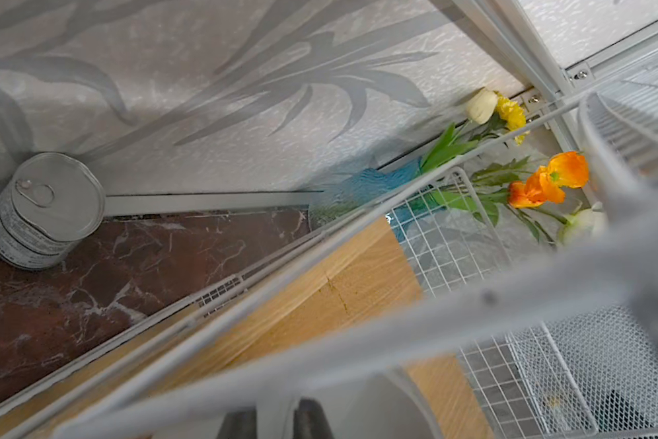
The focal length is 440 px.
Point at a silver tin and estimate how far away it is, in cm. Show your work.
Pixel: (47, 210)
Endpoints: (12, 178), (74, 245)
Apparent span = sqrt((74 - 12)^2 + (245 - 178)^2) = 91 px
Actual span: about 6.8 cm
Distance = focal length * actual span / apparent span = 440 * 6.8 / 91 = 32.9 cm
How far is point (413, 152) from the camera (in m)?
0.73
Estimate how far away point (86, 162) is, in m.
0.41
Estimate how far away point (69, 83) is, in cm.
30.6
